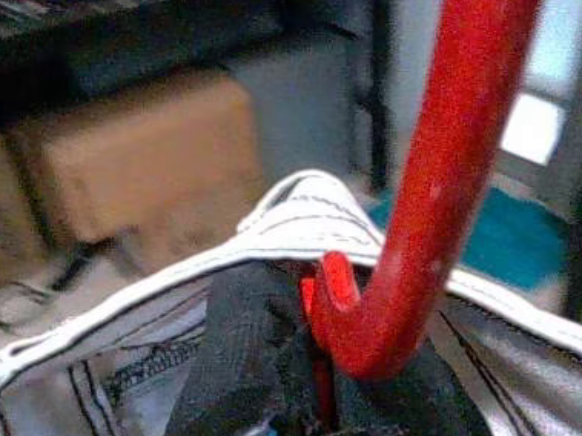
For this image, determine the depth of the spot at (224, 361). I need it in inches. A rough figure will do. 3 inches
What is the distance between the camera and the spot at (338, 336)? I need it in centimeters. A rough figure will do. 7 centimeters
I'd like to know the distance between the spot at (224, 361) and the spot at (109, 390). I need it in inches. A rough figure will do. 3 inches
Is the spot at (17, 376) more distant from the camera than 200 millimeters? no
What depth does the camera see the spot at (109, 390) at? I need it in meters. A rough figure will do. 0.13 meters
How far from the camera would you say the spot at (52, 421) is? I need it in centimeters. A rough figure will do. 12 centimeters
